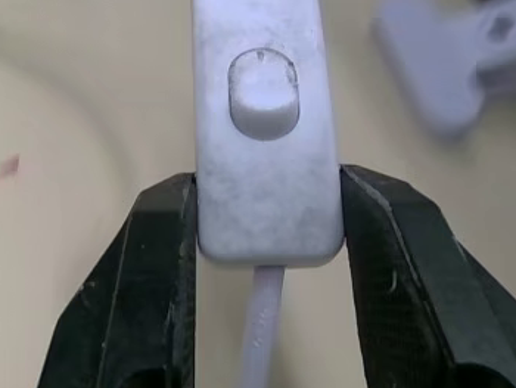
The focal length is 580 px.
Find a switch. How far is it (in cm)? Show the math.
Position in the image: (257, 129)
Opposite edges: (264, 47), (264, 140)
Size in pixels = 140 - 47 = 93 px
Physical size ≈ 1.6 cm
Distance = focal length · physical size / size in pixels = 580 · 1.6 / 93 = 10.0 cm
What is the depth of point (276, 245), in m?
0.090
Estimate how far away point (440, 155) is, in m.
0.233
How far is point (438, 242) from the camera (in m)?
0.071
